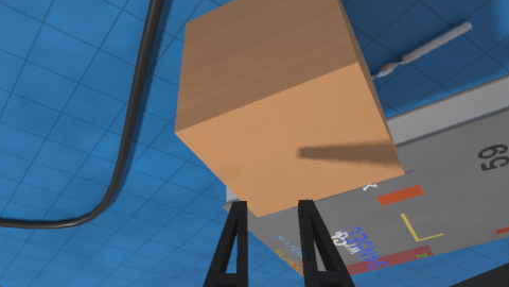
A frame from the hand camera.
Is the book at [433, 193] beyond where the jaws end up after a 3 cm advance along their pointing direction? (yes/no)
yes
How far left or right of the fingertips is the block at [283, 96] (centimetres)? Digits only. Count right as positive.
0.3
How far should you strafe to line up with the book at [433, 193] (centimetres)? Digits only. Use signs: + is right.
9.2
